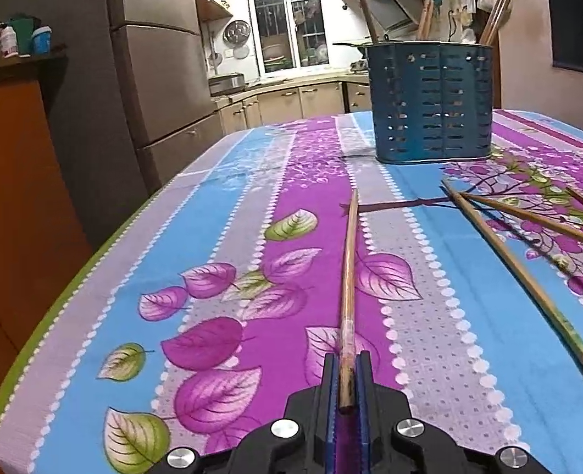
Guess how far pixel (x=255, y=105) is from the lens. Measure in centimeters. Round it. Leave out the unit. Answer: 281
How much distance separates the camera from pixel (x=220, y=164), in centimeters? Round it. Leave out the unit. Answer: 52
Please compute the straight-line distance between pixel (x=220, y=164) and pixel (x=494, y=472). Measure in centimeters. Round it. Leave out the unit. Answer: 52
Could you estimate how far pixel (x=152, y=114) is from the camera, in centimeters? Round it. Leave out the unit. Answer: 83
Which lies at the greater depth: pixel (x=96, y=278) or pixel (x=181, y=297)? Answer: pixel (x=96, y=278)
